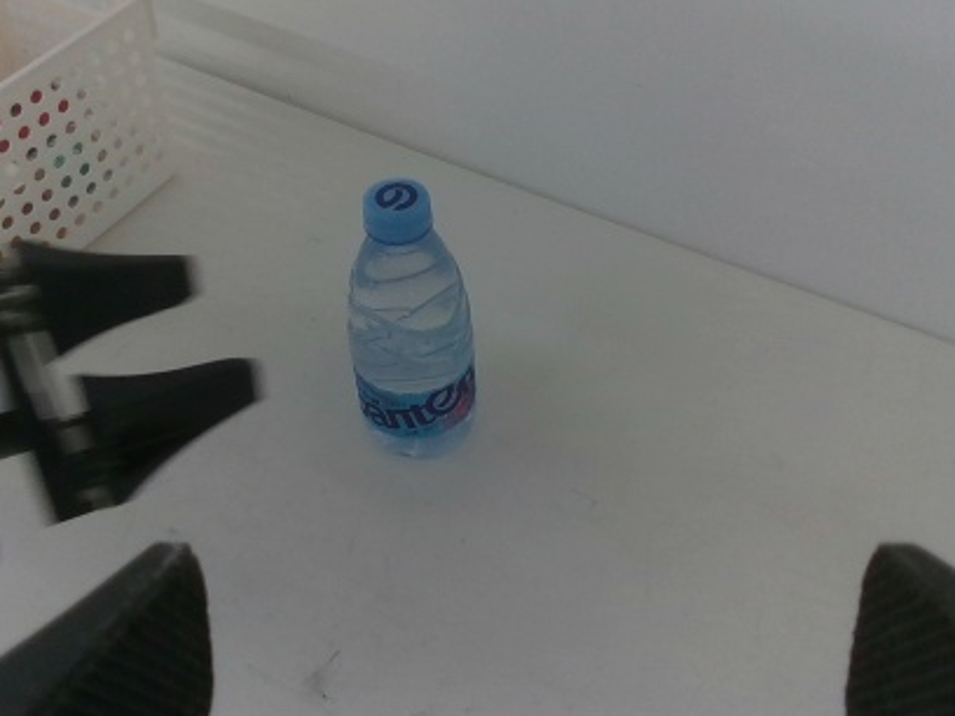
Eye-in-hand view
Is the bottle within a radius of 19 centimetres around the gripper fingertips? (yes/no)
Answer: no
